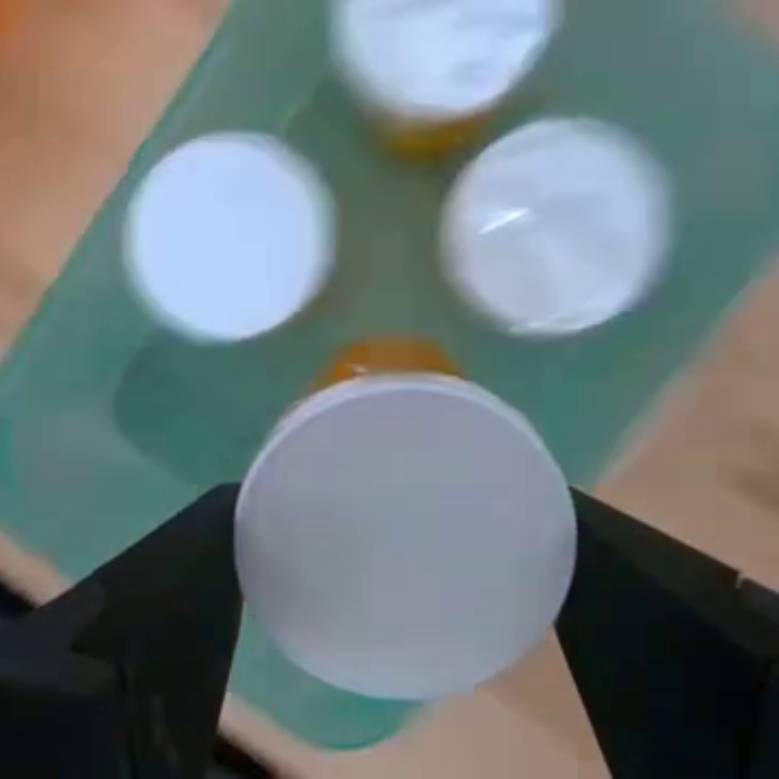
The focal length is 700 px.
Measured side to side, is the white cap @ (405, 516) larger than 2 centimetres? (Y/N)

Y

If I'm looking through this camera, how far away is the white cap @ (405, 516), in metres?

~0.090 metres

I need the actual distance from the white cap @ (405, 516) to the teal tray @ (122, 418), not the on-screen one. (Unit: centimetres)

~16.3 centimetres

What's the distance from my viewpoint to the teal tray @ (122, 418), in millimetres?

~232 millimetres

